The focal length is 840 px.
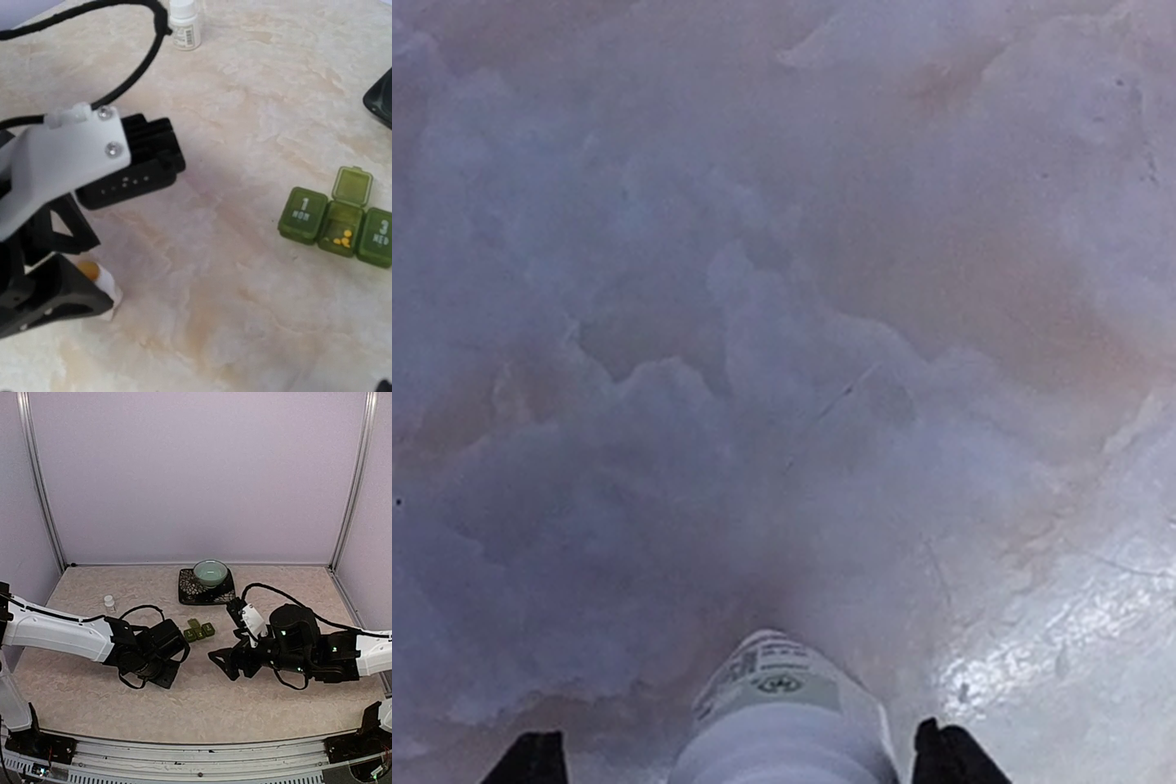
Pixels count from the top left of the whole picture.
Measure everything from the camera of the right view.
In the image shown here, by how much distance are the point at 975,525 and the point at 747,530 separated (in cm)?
3.5

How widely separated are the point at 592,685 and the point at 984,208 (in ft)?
0.316

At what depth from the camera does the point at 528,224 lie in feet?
0.404

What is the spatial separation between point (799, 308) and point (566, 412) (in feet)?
0.126

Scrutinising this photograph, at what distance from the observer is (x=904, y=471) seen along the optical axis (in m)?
0.126

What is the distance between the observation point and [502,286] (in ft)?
0.405

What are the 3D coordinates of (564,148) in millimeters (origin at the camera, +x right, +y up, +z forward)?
(-34, 38, 123)

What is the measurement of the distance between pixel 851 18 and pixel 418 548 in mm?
109

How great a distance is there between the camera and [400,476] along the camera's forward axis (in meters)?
0.124

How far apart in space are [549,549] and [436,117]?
7.2cm

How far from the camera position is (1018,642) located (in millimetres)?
127

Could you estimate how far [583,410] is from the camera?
124 millimetres

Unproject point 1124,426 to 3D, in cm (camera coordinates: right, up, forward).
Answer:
(5.4, -0.6, 12.6)

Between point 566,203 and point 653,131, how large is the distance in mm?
17

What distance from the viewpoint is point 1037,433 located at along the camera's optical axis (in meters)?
0.126

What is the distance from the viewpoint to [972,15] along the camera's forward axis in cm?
12.4

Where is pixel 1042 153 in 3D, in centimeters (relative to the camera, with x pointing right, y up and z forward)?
(4.1, 3.7, 12.5)

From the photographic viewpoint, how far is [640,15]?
0.402ft
